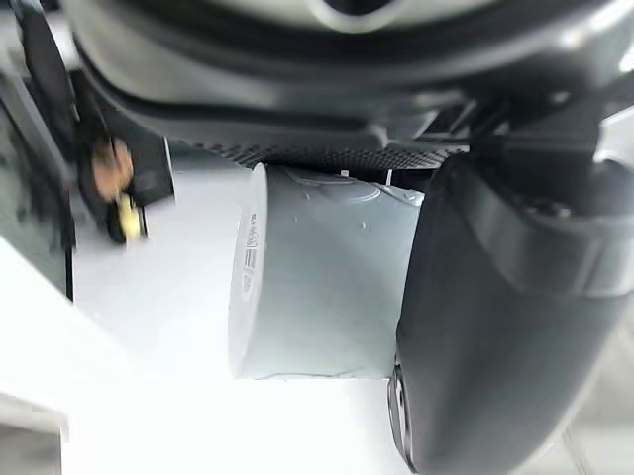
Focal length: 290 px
Camera-to-pixel (273,221) range?
(a) 0.7 inches
(b) 1.1 inches
(c) 1.8 inches
(d) 3.0 inches
d

Say the depth of pixel (434,427).
(a) 1.3 inches
(b) 2.6 inches
b

Quick one: depth of pixel (453,409)?
(a) 5.1 inches
(b) 2.4 inches
(c) 1.1 inches
b

What's the depth to pixel (393,205)?
(a) 3.3 inches
(b) 2.0 inches
a

I'm checking: pixel (303,171) further than 5 inches from the camera?
(a) No
(b) Yes
a

How far off is pixel (426,457) from whoever took this picture?
(a) 4.1 inches
(b) 5.9 inches
(c) 2.8 inches
c

